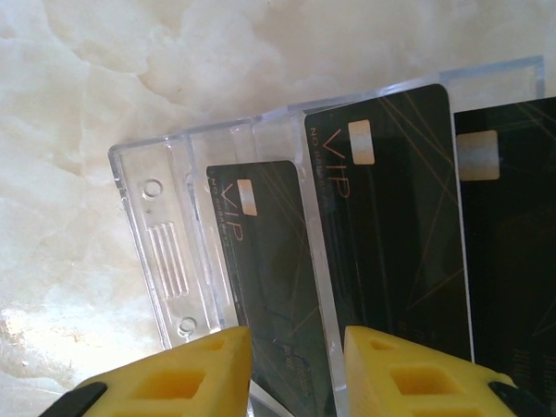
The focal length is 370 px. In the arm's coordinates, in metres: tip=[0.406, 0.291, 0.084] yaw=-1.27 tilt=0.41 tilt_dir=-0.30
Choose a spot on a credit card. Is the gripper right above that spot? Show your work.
Credit card: at (381, 151)
Where the gripper would land: (257, 266)
Gap right in the picture ≈ 0.018 m
Gap up in the picture ≈ 0.049 m
Picture right, in the arm's axes = (cos(yaw), sin(yaw)) = (cos(-1.27), sin(-1.27)) = (0.296, -0.955)
Picture up, in the arm's axes = (-sin(yaw), cos(yaw)) = (0.955, 0.296)
Move = gap right · picture right + gap up · picture up = 0.018 · (0.296, -0.955) + 0.049 · (0.955, 0.296) = (0.052, -0.003) m
Goal = tip + move = (0.406, 0.291) + (0.052, -0.003) = (0.458, 0.288) m
Length of the move = √(0.052² + (-0.003)²) = 0.052 m
Lined up (within 0.02 m)? 0.052 ≥ 0.02, so no
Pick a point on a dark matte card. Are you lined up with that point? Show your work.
Dark matte card: at (264, 237)
Where the gripper would land: (257, 266)
Gap right in the picture ≈ -0.004 m
Gap up in the picture ≈ 0.022 m
Picture right, in the arm's axes = (cos(yaw), sin(yaw)) = (cos(-1.27), sin(-1.27)) = (0.296, -0.955)
Picture up, in the arm's axes = (-sin(yaw), cos(yaw)) = (0.955, 0.296)
Move = gap right · picture right + gap up · picture up = -0.004 · (0.296, -0.955) + 0.022 · (0.955, 0.296) = (0.020, 0.010) m
Goal = tip + move = (0.406, 0.291) + (0.020, 0.010) = (0.426, 0.301) m
Length of the move = √(0.020² + 0.010²) = 0.022 m
Lined up (within 0.02 m)? 0.022 ≥ 0.02, so no
